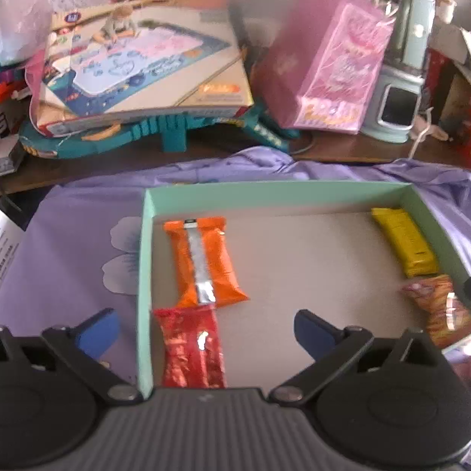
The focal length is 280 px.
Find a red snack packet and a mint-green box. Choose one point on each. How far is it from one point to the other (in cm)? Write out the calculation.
Red snack packet: pixel (194, 356), depth ≈ 22.8 cm
Mint-green box: pixel (180, 200), depth ≈ 32.3 cm
Difference across the image ≈ 14.8 cm
Depth difference = 32.3 - 22.8 = 9.5 cm
Distance = √(difference across the image² + depth difference²) = √(14.8² + 9.5²) = 17.6 cm
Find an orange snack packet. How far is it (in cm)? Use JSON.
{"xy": [205, 270], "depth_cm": 27.5}
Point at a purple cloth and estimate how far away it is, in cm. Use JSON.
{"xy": [74, 264], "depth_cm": 30.7}
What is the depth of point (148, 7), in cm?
34.1
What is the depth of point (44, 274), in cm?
29.7
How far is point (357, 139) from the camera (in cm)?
49.8
